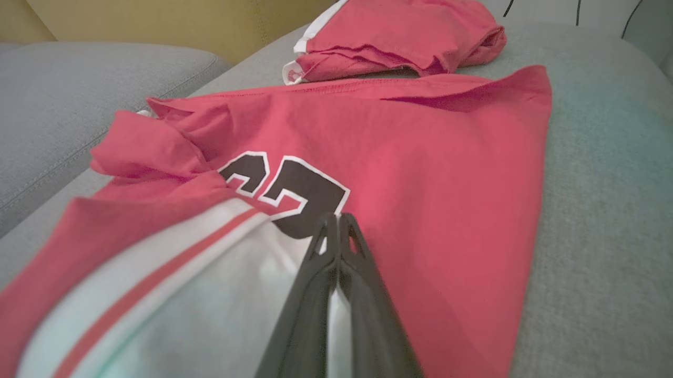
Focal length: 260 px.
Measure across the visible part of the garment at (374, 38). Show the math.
Physical size ≈ 18.6 cm
Endpoints: (296, 43), (503, 31)
Size in the image = √((503 - 296)² + (43 - 31)²) = 207 px
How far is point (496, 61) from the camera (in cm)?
23.0
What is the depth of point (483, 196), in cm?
12.9
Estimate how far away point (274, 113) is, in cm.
16.1
